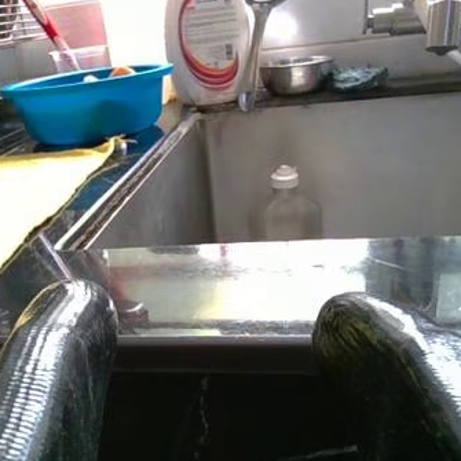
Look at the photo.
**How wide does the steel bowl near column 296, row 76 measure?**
1.5 in

